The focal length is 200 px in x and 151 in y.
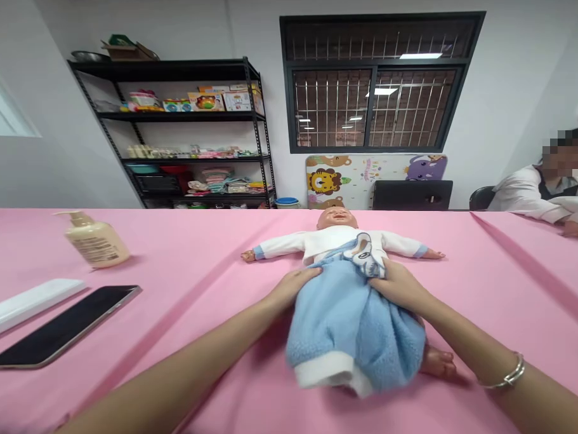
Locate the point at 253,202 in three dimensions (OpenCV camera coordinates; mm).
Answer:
(-394, -223, 2468)

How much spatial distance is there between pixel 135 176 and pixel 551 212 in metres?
3.403

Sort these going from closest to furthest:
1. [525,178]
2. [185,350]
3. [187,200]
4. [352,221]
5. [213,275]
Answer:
[185,350] → [213,275] → [352,221] → [525,178] → [187,200]

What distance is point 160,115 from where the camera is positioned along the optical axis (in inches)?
86.45

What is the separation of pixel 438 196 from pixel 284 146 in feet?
6.655

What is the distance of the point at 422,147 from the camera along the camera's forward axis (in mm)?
2130

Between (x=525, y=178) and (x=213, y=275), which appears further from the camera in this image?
(x=525, y=178)

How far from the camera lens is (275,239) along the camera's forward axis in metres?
0.509

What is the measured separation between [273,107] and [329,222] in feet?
7.086

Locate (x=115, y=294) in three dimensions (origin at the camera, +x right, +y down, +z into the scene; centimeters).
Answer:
(-31.9, 19.4, 42.9)

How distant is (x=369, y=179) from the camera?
2.244 metres

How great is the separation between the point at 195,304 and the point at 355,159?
2298 millimetres

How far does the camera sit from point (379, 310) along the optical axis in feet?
0.794

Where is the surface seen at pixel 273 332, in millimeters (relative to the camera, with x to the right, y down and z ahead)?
(-19, 206, 273)

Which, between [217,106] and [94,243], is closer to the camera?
[94,243]

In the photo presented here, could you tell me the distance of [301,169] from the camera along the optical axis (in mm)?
2271

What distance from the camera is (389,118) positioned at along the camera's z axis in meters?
2.314

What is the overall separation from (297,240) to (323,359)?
327mm

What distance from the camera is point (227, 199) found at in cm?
257.2

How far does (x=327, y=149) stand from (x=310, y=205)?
926 millimetres

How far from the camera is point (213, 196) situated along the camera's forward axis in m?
2.564

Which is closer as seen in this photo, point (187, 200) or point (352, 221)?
point (352, 221)

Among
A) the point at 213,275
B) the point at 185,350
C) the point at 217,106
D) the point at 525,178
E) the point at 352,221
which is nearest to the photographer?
the point at 185,350
